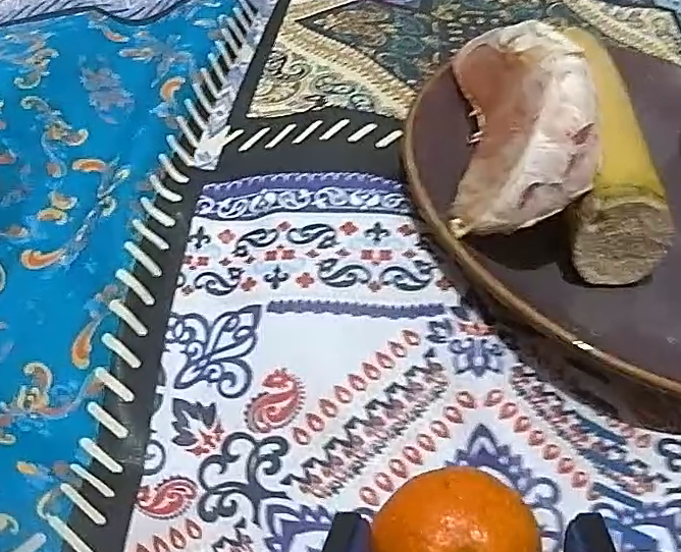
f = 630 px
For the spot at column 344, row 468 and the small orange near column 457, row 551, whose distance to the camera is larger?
The spot at column 344, row 468.
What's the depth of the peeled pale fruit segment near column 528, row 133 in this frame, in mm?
160 mm.
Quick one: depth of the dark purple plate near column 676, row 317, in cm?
17.3 cm.
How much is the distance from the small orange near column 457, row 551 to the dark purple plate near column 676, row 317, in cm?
11.6 cm.
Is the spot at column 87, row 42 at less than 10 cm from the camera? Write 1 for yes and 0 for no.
0
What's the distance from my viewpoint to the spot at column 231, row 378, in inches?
6.6 in.
